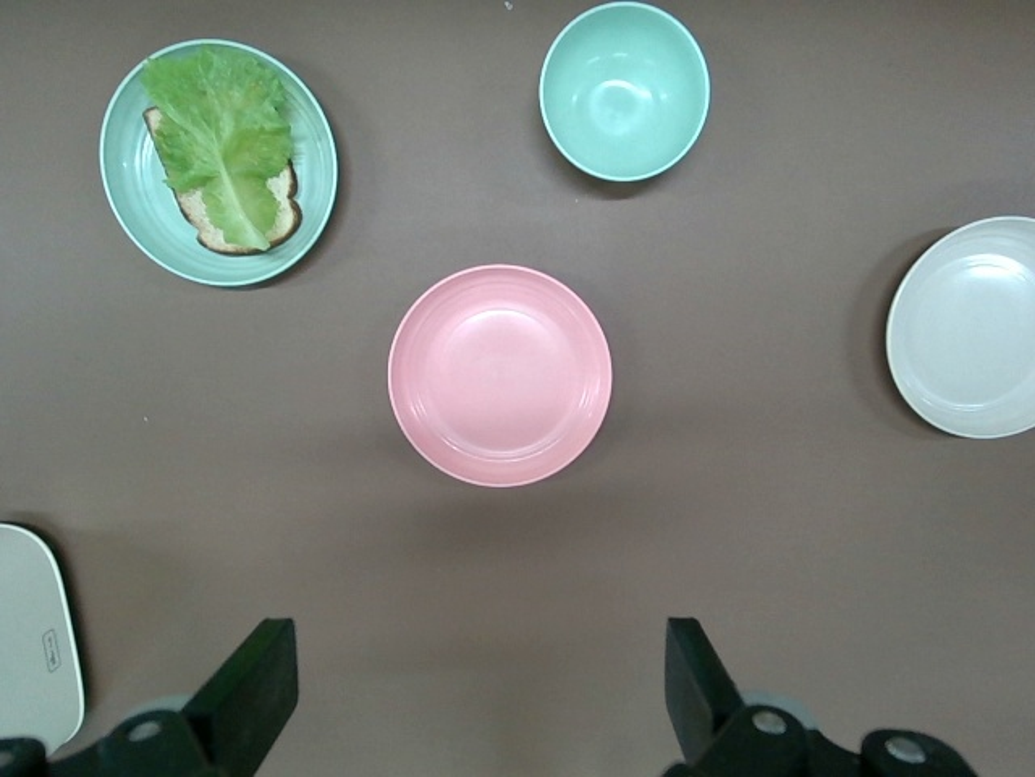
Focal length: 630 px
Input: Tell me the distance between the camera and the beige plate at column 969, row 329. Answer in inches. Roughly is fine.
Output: 22 in
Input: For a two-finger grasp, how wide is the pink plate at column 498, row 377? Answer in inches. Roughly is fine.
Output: 8 in
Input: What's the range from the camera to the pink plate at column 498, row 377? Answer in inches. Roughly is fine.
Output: 23 in
